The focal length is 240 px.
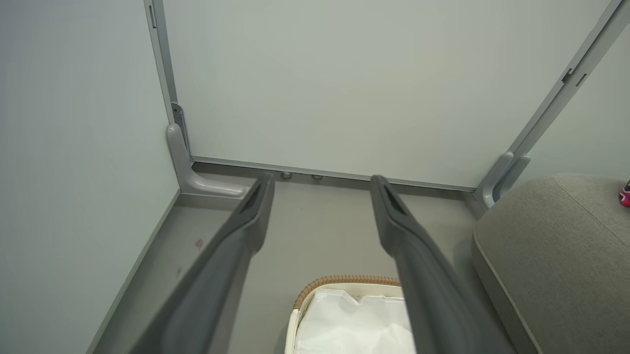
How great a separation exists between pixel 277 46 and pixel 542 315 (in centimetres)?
72.8

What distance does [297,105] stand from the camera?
0.608 m

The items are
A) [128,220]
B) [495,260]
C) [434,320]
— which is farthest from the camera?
[495,260]

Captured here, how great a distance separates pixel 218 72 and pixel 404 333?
66.8 centimetres

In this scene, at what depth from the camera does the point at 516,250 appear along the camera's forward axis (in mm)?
471

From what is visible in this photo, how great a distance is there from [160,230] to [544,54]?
3.389 ft

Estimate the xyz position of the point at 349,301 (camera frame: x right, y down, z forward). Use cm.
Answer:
(6.0, 23.8, 42.3)

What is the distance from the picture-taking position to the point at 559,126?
2.238 ft

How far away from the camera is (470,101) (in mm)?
625

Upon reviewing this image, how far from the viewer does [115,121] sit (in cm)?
33.8

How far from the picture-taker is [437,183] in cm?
80.0

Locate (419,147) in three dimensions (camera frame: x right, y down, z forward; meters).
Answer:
(0.304, -0.061, 0.708)

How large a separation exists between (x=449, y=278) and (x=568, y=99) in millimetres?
902

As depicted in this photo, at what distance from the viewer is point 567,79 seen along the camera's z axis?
604mm

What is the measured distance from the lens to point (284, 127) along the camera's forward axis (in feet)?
2.113

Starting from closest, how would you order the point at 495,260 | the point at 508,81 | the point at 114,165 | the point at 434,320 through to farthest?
the point at 434,320 → the point at 114,165 → the point at 495,260 → the point at 508,81

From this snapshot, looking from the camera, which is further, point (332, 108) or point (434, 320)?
point (332, 108)

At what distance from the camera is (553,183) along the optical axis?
18.03 inches

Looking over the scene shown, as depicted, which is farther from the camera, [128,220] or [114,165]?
[128,220]

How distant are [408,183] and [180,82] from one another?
71.7 cm

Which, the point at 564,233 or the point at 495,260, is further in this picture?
the point at 495,260

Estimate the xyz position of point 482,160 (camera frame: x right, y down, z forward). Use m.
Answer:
(0.523, -0.026, 0.748)

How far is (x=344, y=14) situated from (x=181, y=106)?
43.9 centimetres
